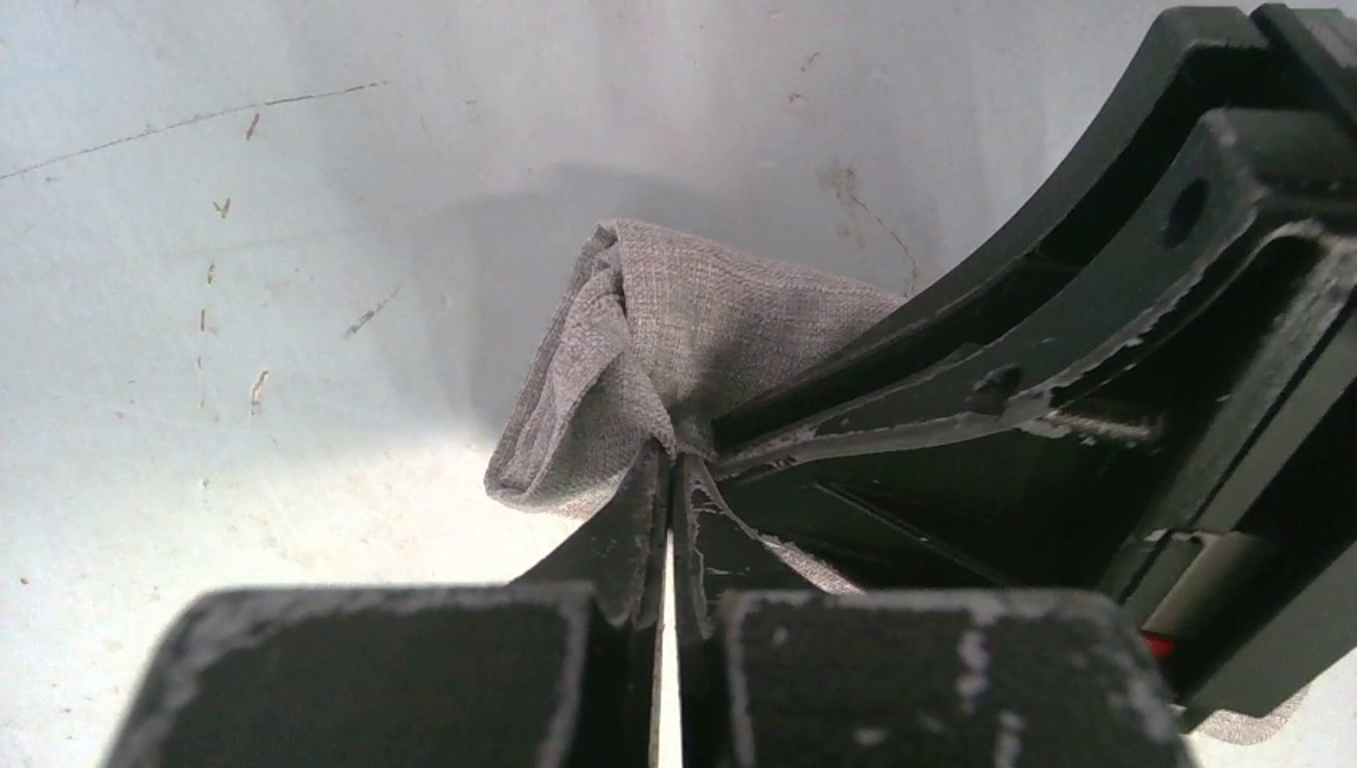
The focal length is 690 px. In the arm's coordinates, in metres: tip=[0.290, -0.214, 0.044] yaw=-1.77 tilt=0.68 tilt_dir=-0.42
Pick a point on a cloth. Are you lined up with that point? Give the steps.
Cloth: pixel (690, 324)
Where the gripper would land, going straight down: (653, 425)
Offset right in the image ≈ 0.005 m
Offset up in the image ≈ 0.031 m
Image right, in the arm's axes = (cos(yaw), sin(yaw)) = (cos(-1.77), sin(-1.77)) = (-0.198, -0.980)
Image up, in the arm's axes = (-sin(yaw), cos(yaw)) = (0.980, -0.198)
Move = offset right * image right + offset up * image up = 0.005 * (-0.198, -0.980) + 0.031 * (0.980, -0.198) = (0.029, -0.011) m
New position = tip + move = (0.290, -0.214) + (0.029, -0.011) = (0.319, -0.225) m
Length of the move = sqrt(0.029^2 + (-0.011)^2) = 0.031 m
Lined up (within 0.02 m)? 0.031 >= 0.02, so no
